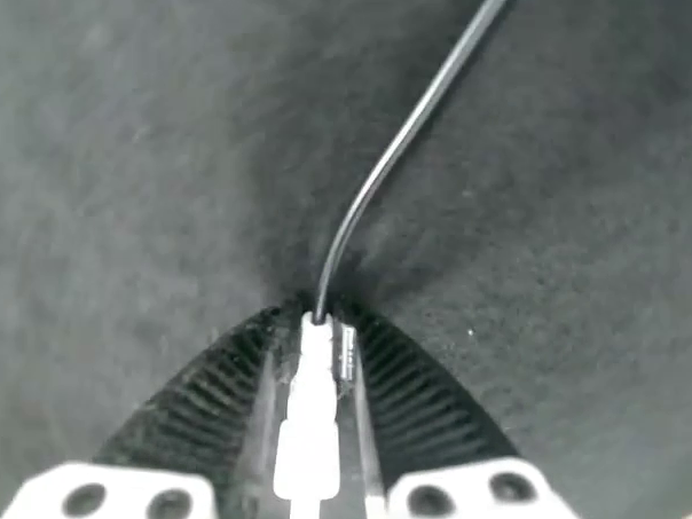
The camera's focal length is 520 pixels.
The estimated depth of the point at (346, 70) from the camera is 9.0 cm.
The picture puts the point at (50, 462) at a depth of 15.5 cm.
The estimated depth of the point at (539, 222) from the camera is 11.1 cm.
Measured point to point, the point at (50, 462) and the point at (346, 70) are 14.3 cm apart.
